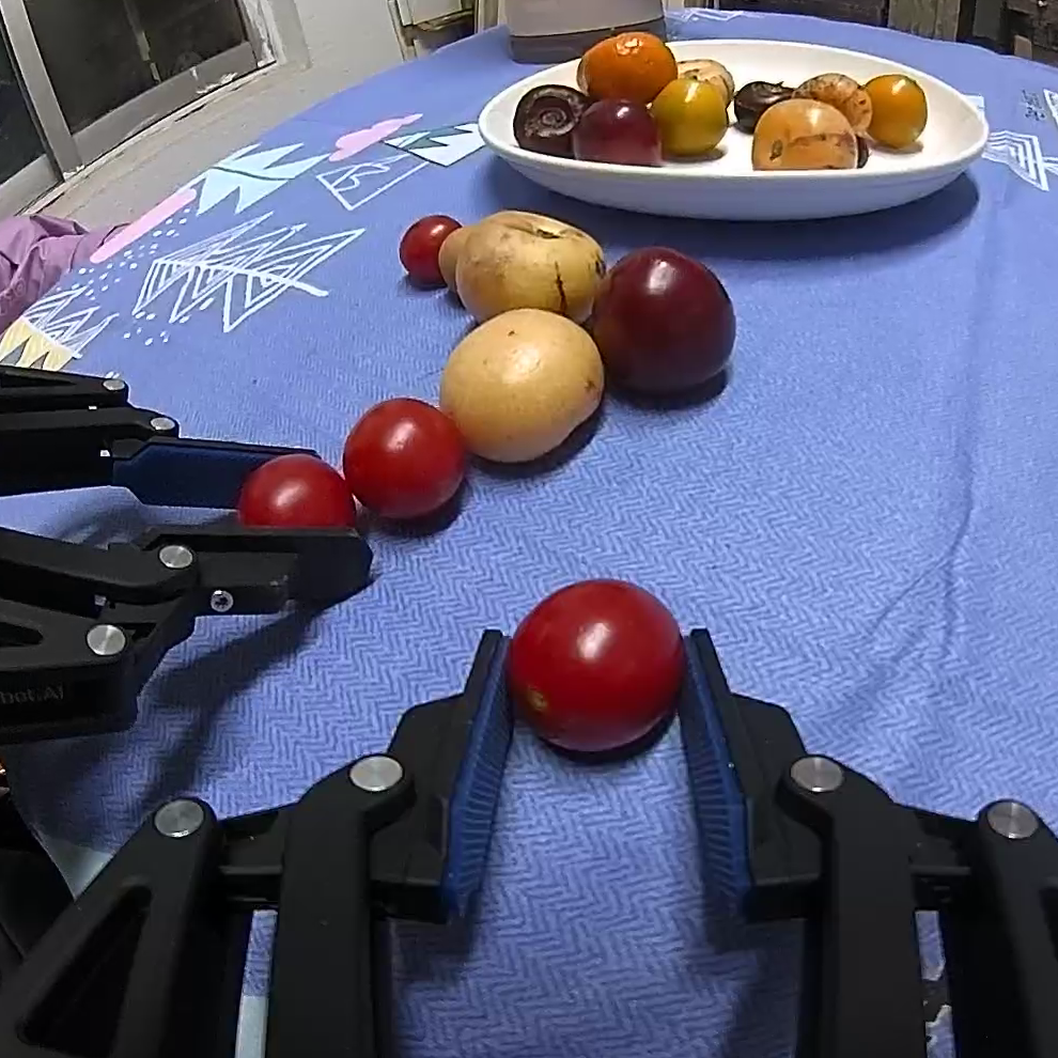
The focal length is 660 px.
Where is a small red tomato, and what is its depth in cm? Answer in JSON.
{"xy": [600, 655], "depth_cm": 10.3}
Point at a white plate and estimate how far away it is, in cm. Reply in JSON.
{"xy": [718, 187], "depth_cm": 20.9}
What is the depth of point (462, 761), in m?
0.08
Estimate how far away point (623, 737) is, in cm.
10.5
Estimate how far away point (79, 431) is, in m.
0.13
